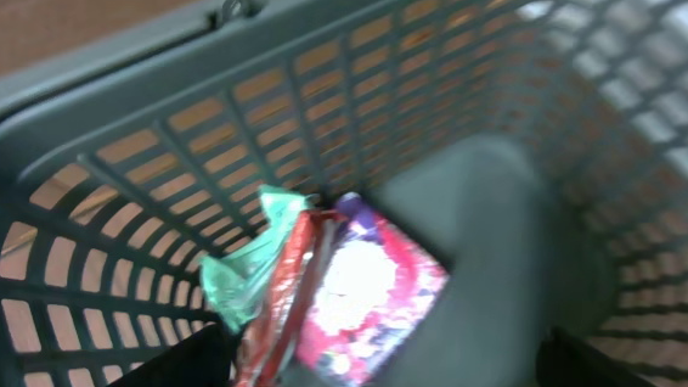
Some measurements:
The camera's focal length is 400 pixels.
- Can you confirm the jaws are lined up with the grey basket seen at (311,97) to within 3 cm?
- no
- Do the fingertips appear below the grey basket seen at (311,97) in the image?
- yes
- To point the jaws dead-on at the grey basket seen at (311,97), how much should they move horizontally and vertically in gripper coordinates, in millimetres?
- left: 43 mm; up: 26 mm
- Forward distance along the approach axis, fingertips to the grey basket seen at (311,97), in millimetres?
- 181 mm
